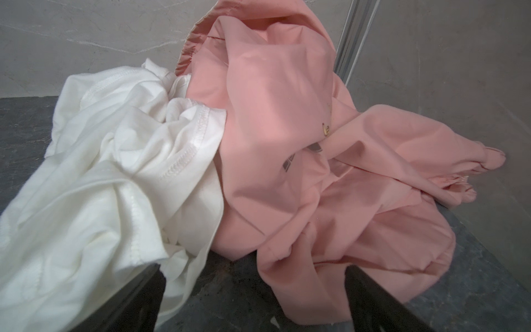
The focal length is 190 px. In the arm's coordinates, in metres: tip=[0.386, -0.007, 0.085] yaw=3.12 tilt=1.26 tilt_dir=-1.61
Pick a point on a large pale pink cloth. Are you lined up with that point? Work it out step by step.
Large pale pink cloth: pixel (347, 209)
Spot straight below the gripper: (248, 307)
Gap right in the picture ~ 0.082 m
Gap up in the picture ~ 0.055 m
Picture right, in the arm's axes = (cos(yaw), sin(yaw)) = (cos(3.12), sin(3.12)) = (-1.000, 0.022)
Picture up, in the arm's axes = (-sin(yaw), cos(yaw)) = (-0.022, -1.000)
Move = gap right * picture right + gap up * picture up = 0.082 * (-1.000, 0.022) + 0.055 * (-0.022, -1.000) = (-0.083, -0.053) m
Target = tip + move = (0.386, -0.007) + (-0.083, -0.053) = (0.303, -0.060) m
Length of the move = sqrt((-0.083)**2 + (-0.053)**2) = 0.098 m
Lined up (within 0.02 m)? 0.098 >= 0.02, so no
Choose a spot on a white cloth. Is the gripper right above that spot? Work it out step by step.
White cloth: pixel (119, 204)
Spot straight below the gripper: (248, 307)
Gap right in the picture ~ -0.072 m
Gap up in the picture ~ 0.026 m
Picture right, in the arm's axes = (cos(yaw), sin(yaw)) = (cos(3.12), sin(3.12)) = (-1.000, 0.022)
Picture up, in the arm's axes = (-sin(yaw), cos(yaw)) = (-0.022, -1.000)
Move = gap right * picture right + gap up * picture up = -0.072 * (-1.000, 0.022) + 0.026 * (-0.022, -1.000) = (0.071, -0.028) m
Target = tip + move = (0.386, -0.007) + (0.071, -0.028) = (0.457, -0.035) m
Length of the move = sqrt(0.071**2 + (-0.028)**2) = 0.076 m
Lined up (within 0.02 m)? 0.076 >= 0.02, so no
